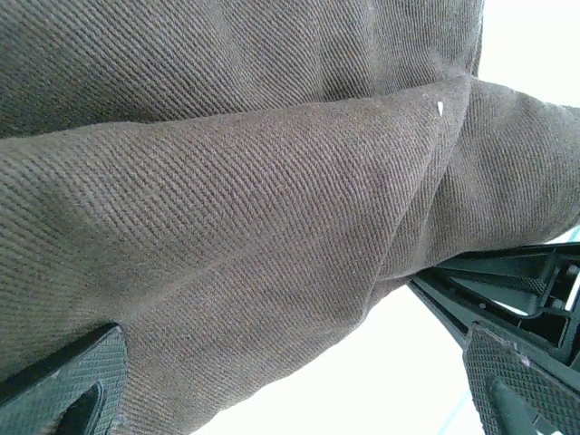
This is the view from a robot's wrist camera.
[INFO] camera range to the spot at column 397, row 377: 9 in
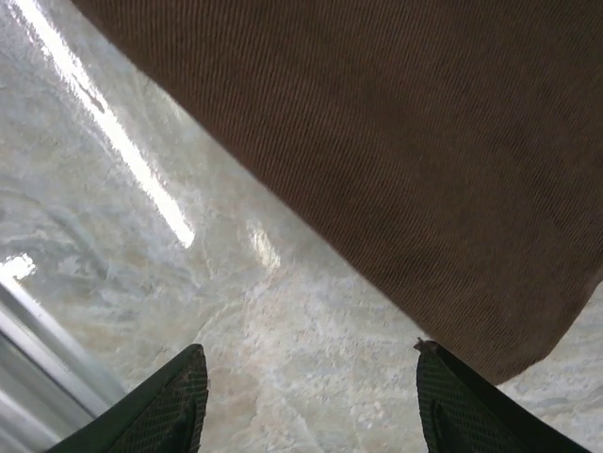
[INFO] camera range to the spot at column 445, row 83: 5 in
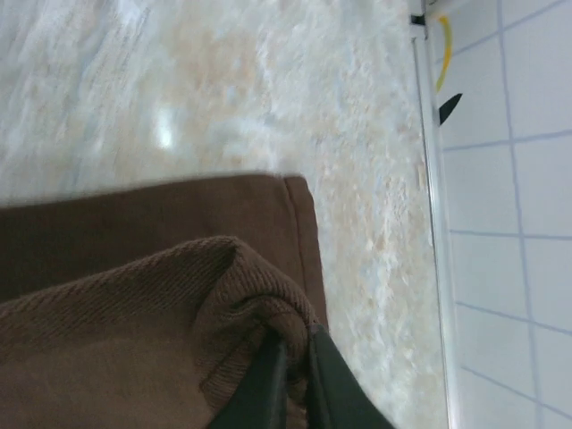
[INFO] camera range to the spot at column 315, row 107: 9 in
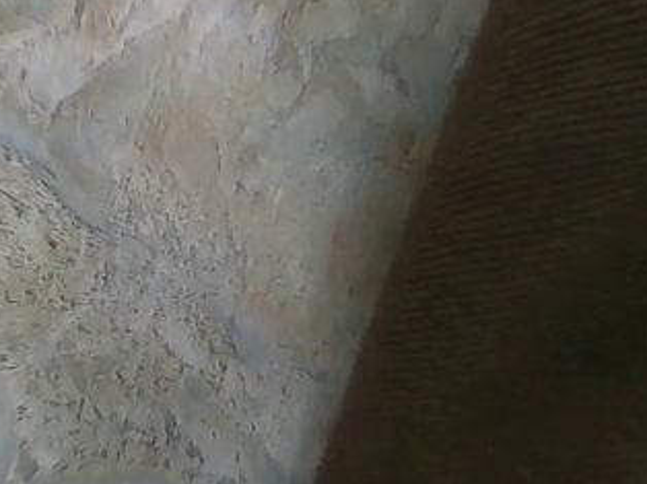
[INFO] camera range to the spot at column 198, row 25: 4 in
